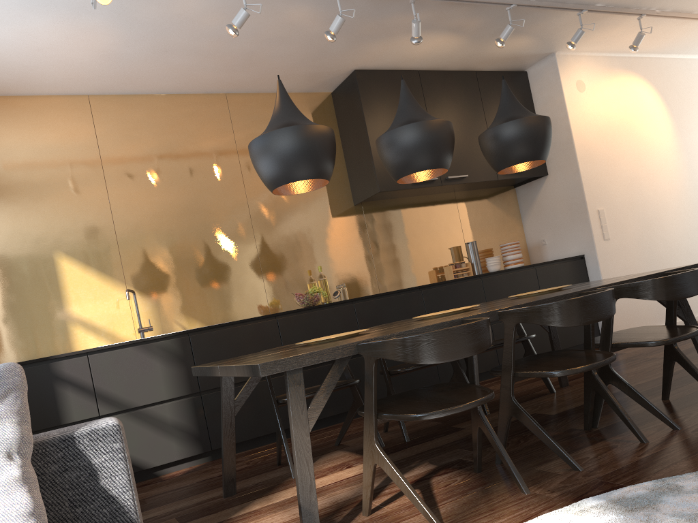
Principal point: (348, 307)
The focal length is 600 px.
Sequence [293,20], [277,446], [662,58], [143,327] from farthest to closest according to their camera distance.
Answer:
1. [662,58]
2. [143,327]
3. [293,20]
4. [277,446]

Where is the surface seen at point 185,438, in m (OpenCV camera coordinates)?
(-1.07, 0.86, 3.93)

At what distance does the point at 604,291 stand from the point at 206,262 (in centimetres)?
323

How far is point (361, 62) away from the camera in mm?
4958

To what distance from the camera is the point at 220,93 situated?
5.01 m

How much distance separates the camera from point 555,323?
7.82 feet

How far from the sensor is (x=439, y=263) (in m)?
5.83

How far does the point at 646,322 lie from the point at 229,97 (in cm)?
438

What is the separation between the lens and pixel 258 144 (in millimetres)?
2687

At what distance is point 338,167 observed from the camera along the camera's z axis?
5.44 meters

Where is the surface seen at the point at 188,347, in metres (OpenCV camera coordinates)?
(-1.06, 0.27, 3.99)

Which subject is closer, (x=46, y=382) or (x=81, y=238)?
(x=46, y=382)

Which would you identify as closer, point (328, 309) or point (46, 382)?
point (46, 382)

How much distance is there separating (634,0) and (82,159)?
4.49m

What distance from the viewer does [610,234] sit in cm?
571

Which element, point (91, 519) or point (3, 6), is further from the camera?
point (3, 6)

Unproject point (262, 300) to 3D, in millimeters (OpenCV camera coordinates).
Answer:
(-720, -51, 4991)

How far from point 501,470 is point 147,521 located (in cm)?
167

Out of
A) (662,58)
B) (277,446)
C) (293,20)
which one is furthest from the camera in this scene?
(662,58)

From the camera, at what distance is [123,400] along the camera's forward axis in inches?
149

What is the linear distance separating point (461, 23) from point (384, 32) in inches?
24.1

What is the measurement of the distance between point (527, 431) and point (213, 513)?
5.33 ft

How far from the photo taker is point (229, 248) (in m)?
4.91
